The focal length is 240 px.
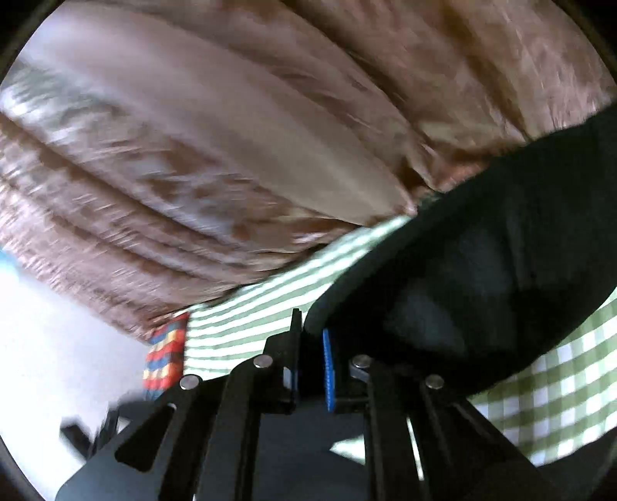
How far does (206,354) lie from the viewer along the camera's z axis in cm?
45.5

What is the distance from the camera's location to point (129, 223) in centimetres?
25.4

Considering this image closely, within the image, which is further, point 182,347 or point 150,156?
point 182,347

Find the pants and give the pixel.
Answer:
[481, 251]

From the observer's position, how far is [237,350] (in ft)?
1.225

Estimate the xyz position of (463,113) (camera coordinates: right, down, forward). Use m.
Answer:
(0.149, -0.140, 0.159)

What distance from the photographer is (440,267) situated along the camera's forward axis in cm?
14.6

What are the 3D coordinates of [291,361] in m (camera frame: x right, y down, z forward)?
(-0.006, 0.037, 0.080)

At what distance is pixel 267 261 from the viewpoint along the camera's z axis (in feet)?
1.246

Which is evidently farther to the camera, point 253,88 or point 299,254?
point 299,254

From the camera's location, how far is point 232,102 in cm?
14.2

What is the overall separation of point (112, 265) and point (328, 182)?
44.7 centimetres

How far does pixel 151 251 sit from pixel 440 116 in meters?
0.433

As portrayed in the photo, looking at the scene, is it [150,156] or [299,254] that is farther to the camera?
[299,254]

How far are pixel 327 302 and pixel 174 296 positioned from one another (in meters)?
0.509

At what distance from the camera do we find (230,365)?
36.8cm

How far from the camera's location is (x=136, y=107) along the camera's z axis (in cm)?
12.6

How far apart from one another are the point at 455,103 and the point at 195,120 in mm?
227

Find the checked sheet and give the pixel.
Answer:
[558,378]
